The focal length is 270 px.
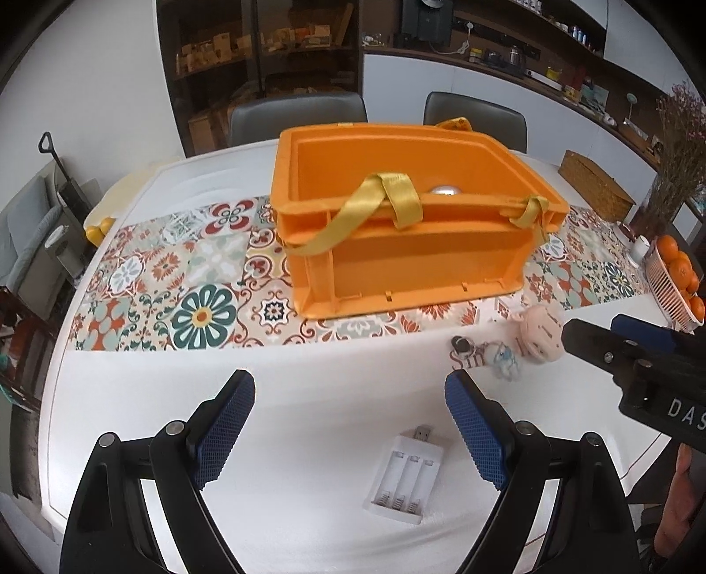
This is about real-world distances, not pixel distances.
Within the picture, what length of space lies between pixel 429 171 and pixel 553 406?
34.4 cm

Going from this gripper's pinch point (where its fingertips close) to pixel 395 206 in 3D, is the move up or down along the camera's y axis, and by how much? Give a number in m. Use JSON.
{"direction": "up", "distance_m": 0.099}

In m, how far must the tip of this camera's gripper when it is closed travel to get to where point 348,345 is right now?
0.14

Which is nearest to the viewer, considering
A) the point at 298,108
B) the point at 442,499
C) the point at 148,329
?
the point at 442,499

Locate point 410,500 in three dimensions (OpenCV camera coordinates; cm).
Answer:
(5.1, 16.8, 18.0)

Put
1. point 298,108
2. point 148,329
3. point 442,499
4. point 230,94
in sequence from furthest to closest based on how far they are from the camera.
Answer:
point 230,94 > point 298,108 > point 148,329 > point 442,499

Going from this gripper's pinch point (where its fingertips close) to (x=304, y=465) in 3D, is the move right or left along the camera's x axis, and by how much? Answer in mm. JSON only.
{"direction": "left", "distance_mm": 39}

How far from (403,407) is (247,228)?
1.086 ft

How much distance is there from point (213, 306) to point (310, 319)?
0.12m

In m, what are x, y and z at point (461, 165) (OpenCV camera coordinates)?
(0.163, -0.197, 0.336)

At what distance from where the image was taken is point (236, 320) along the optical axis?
0.29 metres

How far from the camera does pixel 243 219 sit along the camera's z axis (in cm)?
39.9

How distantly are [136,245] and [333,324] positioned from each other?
0.40 m

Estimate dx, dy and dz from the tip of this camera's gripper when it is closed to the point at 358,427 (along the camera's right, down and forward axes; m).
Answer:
(0.007, 0.079, 0.095)

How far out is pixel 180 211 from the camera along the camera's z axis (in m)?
0.43

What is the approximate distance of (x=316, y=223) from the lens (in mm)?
186

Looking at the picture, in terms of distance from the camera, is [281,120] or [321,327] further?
[281,120]

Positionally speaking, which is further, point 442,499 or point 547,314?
point 547,314

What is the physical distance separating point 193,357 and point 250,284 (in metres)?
0.12

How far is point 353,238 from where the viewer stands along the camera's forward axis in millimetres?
199

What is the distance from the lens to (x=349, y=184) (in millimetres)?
343

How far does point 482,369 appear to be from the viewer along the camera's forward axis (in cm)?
25.7

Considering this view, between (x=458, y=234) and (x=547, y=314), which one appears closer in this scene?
(x=458, y=234)

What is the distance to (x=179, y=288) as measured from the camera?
0.32 meters

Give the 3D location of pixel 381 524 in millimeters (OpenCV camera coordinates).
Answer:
(26, 190, 171)

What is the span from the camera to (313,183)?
0.33 meters

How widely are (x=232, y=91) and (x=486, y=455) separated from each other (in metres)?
1.53
